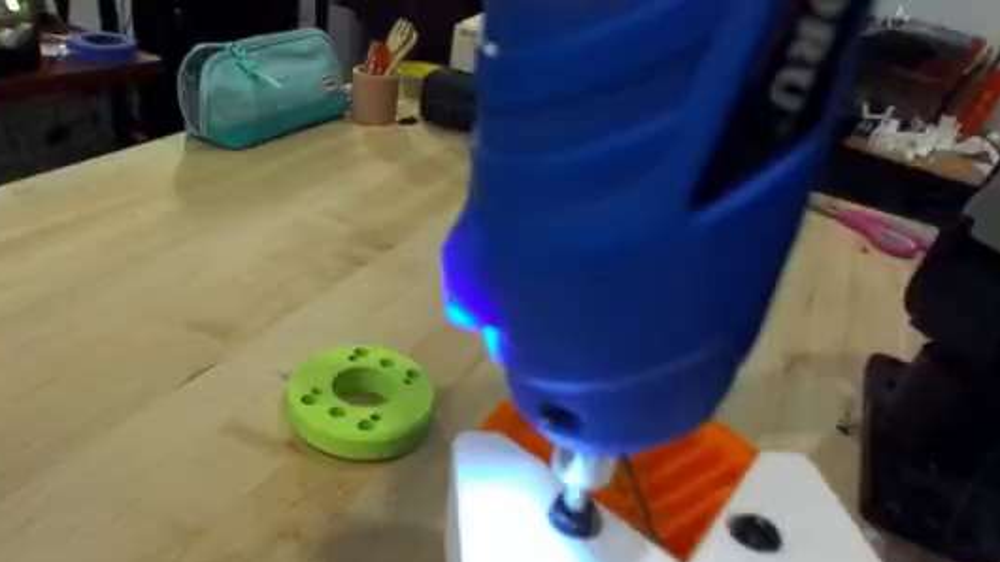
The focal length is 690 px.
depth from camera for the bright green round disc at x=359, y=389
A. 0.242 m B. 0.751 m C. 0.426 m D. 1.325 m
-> C
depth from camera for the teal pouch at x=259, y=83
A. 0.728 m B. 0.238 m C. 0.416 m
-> A
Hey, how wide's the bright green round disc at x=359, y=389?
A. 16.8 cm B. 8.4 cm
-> B
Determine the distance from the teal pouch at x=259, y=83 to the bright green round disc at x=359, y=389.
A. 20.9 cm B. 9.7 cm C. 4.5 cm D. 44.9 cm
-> D
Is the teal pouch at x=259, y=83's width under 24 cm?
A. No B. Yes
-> B
